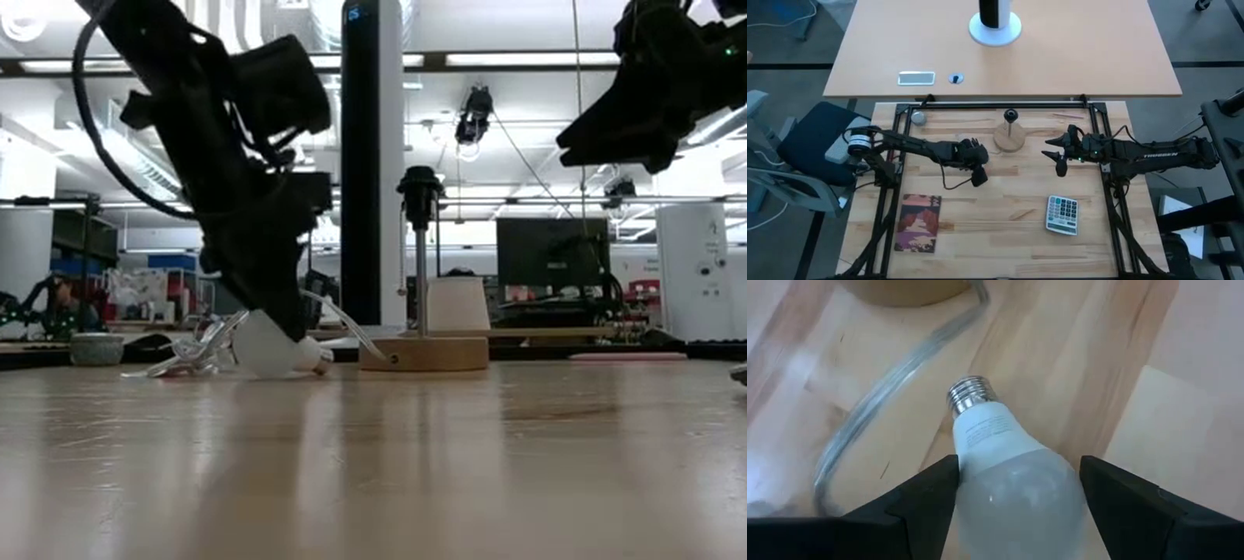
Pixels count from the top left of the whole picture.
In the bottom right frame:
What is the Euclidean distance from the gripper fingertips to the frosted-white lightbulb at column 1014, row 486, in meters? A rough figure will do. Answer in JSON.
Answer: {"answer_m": 0.02}
